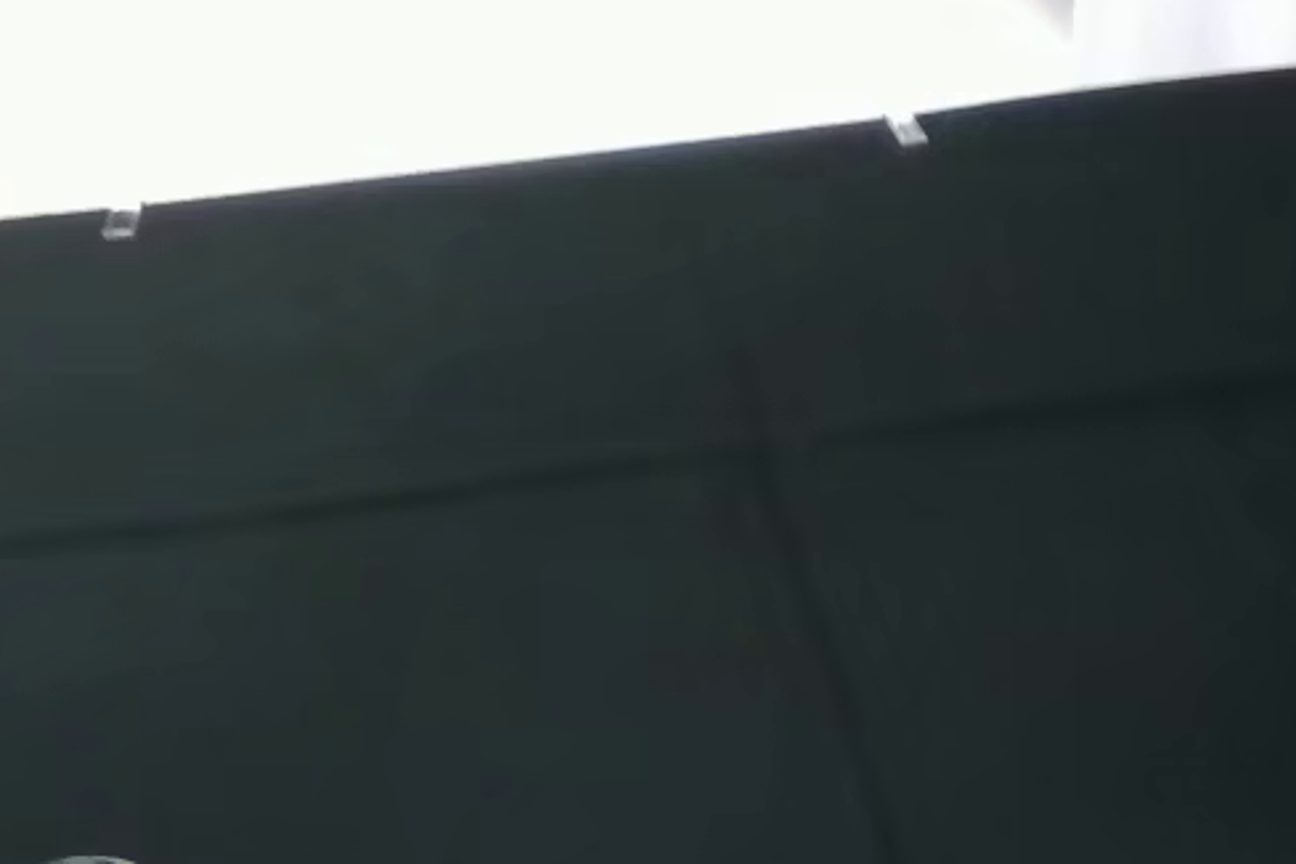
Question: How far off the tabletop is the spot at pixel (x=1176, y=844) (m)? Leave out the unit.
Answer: 0.000

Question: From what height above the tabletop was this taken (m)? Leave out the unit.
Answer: 0.484

